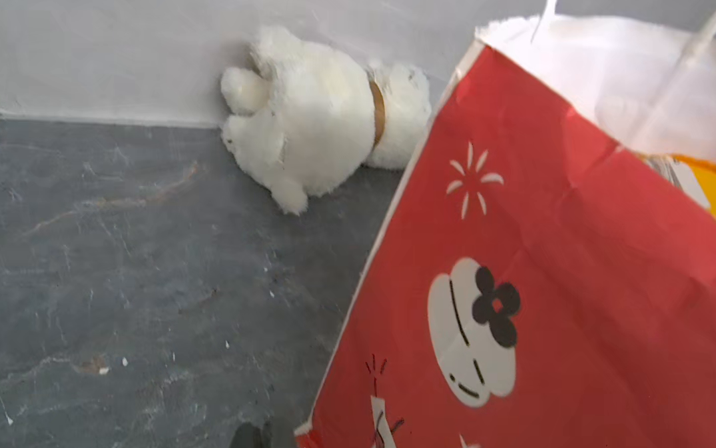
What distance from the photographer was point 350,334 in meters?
0.241

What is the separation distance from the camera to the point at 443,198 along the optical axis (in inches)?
6.91

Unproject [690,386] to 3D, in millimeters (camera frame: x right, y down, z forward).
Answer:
(64, 30, 108)

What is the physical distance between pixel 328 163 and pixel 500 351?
29.2cm

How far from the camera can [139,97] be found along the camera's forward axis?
464mm

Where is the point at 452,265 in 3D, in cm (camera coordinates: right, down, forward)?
(3.1, 1.3, 17.1)

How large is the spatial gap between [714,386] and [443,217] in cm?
8.6

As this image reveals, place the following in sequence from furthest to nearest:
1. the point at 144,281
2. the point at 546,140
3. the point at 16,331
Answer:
the point at 144,281
the point at 16,331
the point at 546,140

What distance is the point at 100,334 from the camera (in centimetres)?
29.6

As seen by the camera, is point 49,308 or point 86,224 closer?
point 49,308

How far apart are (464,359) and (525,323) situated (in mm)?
30

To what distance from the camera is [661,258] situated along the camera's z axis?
0.371 feet

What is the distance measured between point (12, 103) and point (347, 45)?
14.94 inches

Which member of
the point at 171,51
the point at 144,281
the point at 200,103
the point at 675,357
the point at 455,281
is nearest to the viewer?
the point at 675,357

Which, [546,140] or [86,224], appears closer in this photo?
[546,140]

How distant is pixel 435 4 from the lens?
0.524m

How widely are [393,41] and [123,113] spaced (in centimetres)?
32.3

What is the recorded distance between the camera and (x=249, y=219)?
416 millimetres

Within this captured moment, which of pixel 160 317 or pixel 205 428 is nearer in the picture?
pixel 205 428

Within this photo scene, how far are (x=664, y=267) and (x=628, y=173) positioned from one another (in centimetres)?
2.1

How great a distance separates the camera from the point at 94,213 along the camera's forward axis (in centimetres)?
35.9

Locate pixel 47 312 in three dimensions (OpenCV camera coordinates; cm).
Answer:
(-22.6, 6.1, 29.1)

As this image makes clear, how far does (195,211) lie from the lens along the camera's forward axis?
399 millimetres
